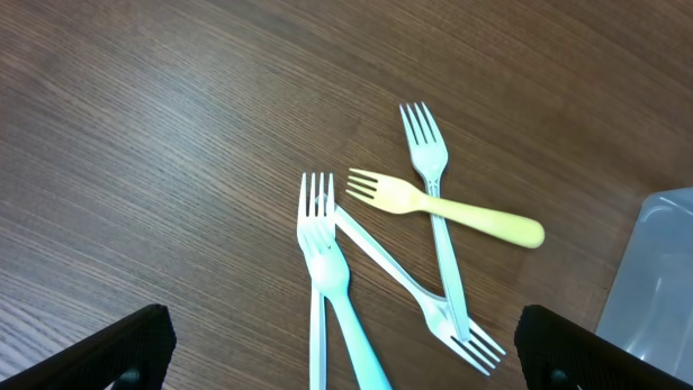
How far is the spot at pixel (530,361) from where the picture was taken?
~9.0 cm.
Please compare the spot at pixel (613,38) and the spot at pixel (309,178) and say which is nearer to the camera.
The spot at pixel (309,178).
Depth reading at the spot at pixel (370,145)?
~27.4 cm.
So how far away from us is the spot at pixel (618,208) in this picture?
~29.6 cm.
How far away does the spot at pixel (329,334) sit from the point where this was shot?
~25.4 cm.
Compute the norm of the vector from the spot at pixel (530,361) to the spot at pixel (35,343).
~28.4 cm.
